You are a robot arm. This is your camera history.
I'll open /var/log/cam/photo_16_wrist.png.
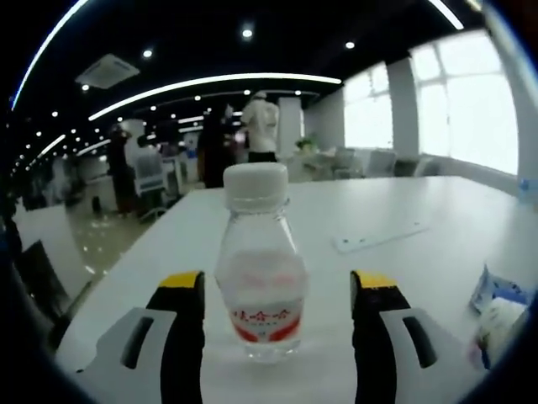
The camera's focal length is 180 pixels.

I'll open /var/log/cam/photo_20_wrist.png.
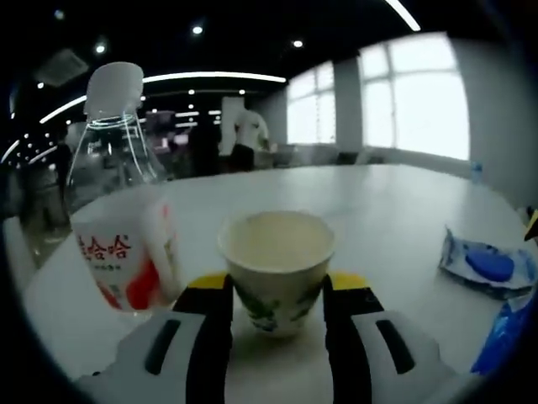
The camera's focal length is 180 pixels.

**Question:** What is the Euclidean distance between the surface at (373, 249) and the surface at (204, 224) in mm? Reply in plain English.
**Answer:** I get 275 mm.

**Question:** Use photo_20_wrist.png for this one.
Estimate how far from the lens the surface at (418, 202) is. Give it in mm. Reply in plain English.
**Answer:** I'd estimate 381 mm.

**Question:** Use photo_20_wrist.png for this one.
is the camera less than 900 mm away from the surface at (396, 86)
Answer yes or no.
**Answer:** no

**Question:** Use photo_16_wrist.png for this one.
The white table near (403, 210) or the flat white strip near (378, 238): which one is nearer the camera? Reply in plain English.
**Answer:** The closer one is the flat white strip.

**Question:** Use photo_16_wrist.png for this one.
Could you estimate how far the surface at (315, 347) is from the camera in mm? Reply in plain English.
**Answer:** It's 129 mm away.

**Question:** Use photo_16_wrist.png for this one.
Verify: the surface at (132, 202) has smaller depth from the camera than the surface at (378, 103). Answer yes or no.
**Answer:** yes

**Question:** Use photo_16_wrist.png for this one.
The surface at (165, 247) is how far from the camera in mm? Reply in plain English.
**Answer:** About 322 mm from the camera.

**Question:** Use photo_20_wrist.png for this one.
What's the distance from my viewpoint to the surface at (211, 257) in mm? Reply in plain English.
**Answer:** Maybe 204 mm.

